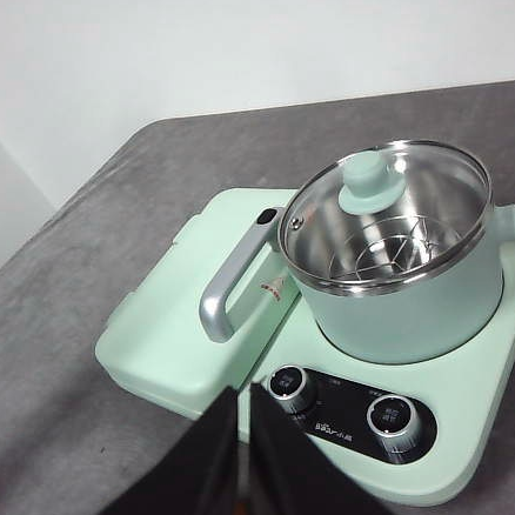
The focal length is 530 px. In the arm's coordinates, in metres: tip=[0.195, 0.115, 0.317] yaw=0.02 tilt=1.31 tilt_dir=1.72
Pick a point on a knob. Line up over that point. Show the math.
Knob: at (366, 182)
Where the gripper would land: below the image
Gap right in the image ≈ 0.045 m
Gap up in the image ≈ 0.252 m
Image right, in the arm's axes = (cos(yaw), sin(yaw)) = (cos(0.02), sin(0.02)) = (1.000, 0.020)
Image up, in the arm's axes = (-sin(yaw), cos(yaw)) = (-0.020, 1.000)
Move = gap right × image right + gap up × image up = 0.045 × (1.000, 0.020) + 0.252 × (-0.020, 1.000) = (0.040, 0.253) m
New position = tip + move = (0.195, 0.115) + (0.040, 0.253) = (0.235, 0.368) m
Distance to move = √(0.040² + 0.253²) = 0.256 m
Lined up to begin with (within 0.02 m)? 0.256 ≥ 0.02, so no
